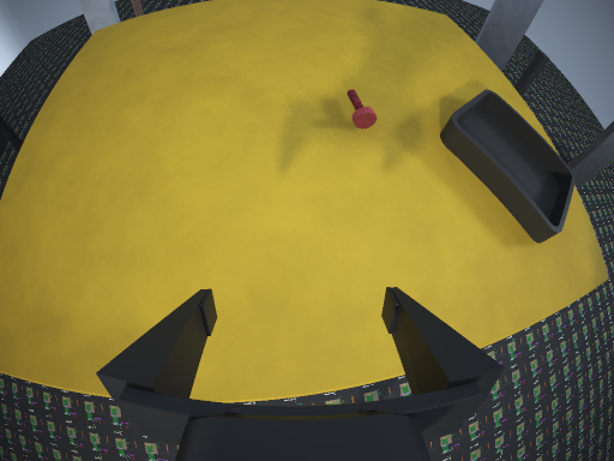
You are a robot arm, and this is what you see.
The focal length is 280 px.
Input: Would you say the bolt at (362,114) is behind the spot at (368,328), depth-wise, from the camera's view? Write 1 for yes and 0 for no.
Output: 1
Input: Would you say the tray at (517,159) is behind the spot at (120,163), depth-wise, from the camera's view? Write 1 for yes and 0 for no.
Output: 1
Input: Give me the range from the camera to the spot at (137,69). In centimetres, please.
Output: roughly 30.2 cm
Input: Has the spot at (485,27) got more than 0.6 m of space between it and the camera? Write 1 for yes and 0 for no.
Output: 1
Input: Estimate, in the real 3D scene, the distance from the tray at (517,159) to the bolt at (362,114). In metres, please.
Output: roughly 0.219 m
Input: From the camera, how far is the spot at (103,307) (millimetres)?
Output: roughly 179 mm
